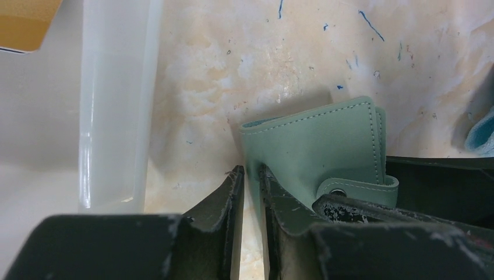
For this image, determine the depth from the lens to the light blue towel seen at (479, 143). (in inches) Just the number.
6.8
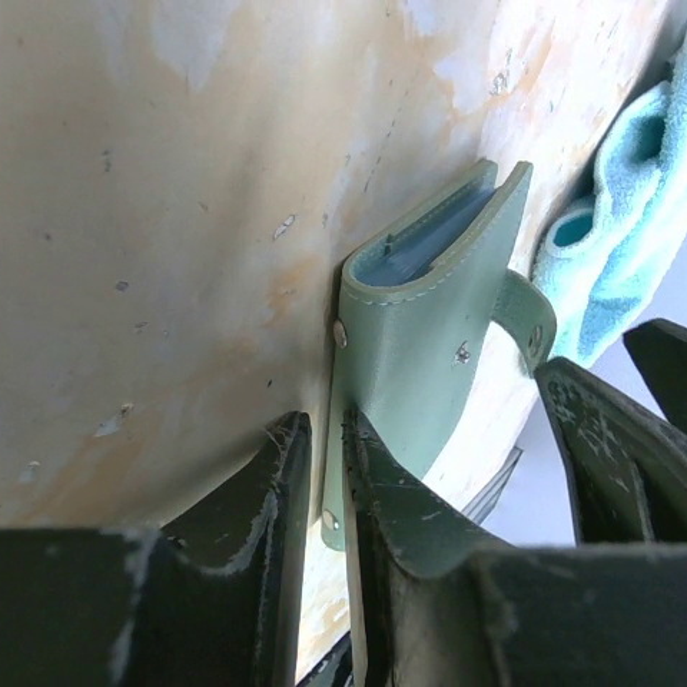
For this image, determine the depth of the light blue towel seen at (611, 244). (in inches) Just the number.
11.9
